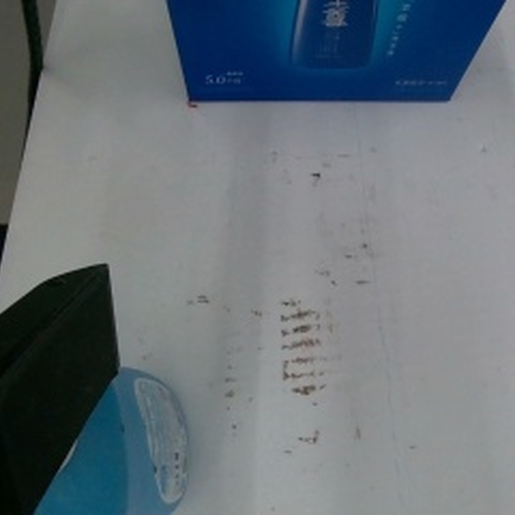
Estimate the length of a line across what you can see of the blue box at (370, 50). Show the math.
True size ≈ 24.1 cm
Endpoints: (179, 50), (475, 50)
Size in the image = 475 - 179 = 296 px
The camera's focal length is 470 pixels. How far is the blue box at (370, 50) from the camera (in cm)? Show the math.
Distance from the camera = focal length × true size / size in the image = 470 × 24.1 / 296 = 38.3 cm
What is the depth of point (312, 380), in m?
0.343
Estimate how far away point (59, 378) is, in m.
0.072
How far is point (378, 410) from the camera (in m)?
0.336
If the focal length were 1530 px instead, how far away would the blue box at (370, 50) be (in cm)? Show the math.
Distance from the camera = focal length × true size / size in the image = 1530 × 24.1 / 296 = 124.6 cm
